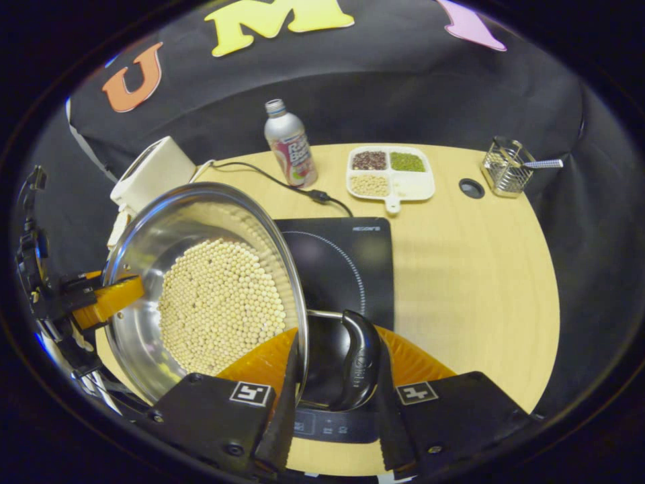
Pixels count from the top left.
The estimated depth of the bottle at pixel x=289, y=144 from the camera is 31 centimetres.
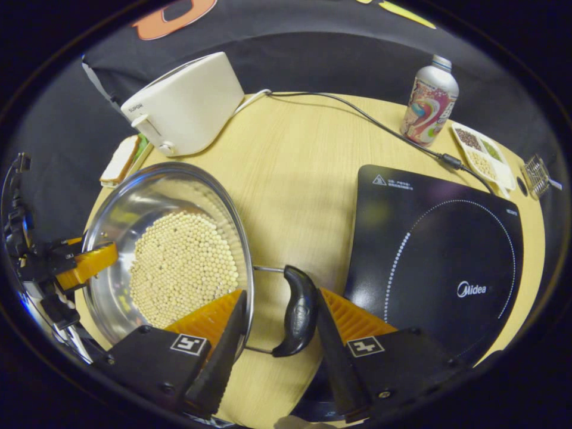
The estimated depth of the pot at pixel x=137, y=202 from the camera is 19 centimetres.
